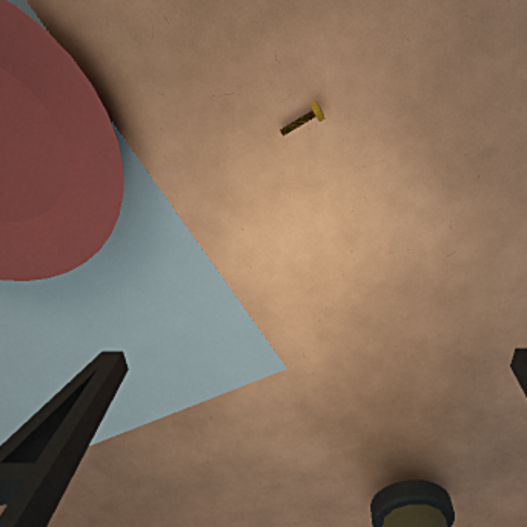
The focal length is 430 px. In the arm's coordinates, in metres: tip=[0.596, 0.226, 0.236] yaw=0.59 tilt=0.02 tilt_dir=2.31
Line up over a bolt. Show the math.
Bolt: at (304, 119)
Going straight down, the gripper lands at: (319, 142)
Gap right in the picture ≈ -0.009 m
Gap up in the picture ≈ 0.016 m
Picture right, in the arm's axes = (cos(yaw), sin(yaw)) = (cos(0.59), sin(0.59)) = (0.831, 0.556)
Picture up, in the arm's axes = (-sin(yaw), cos(yaw)) = (-0.556, 0.831)
Move = gap right × picture right + gap up × picture up = -0.009 × (0.831, 0.556) + 0.016 × (-0.556, 0.831) = (-0.016, 0.008) m
Goal = tip + move = (0.596, 0.226) + (-0.016, 0.008) = (0.580, 0.234) m
Length of the move = √((-0.016)² + 0.008²) = 0.018 m
Already lined up (within 0.02 m)? 0.018 < 0.02, so yes
